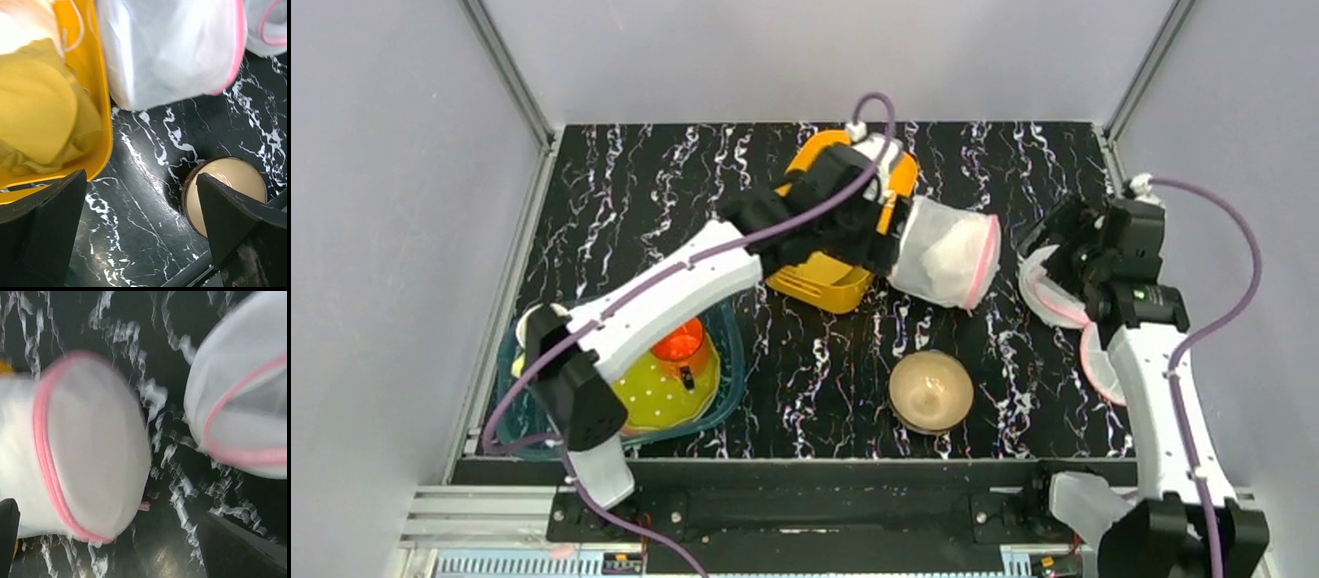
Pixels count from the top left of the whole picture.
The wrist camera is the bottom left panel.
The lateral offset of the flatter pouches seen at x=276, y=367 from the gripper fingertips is 0.117 m to the right.
